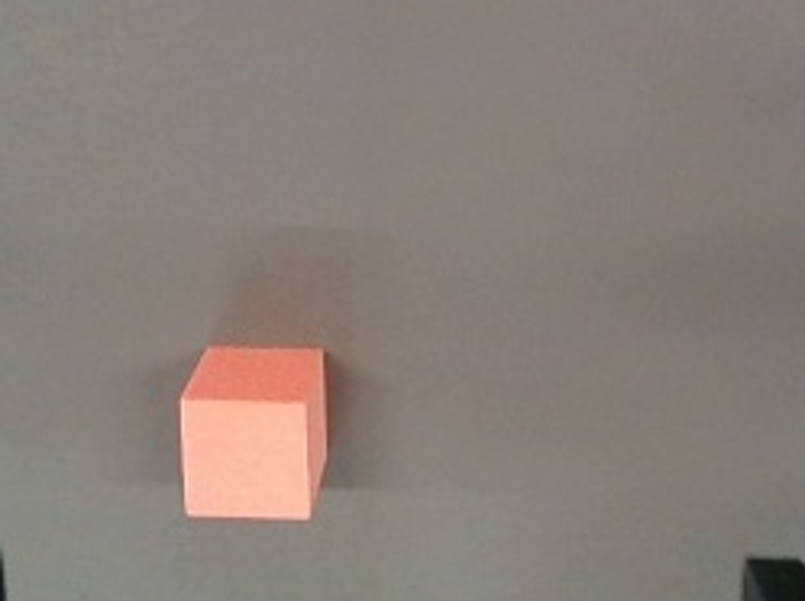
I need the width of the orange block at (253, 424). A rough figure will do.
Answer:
7cm
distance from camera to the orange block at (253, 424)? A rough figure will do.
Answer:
59cm
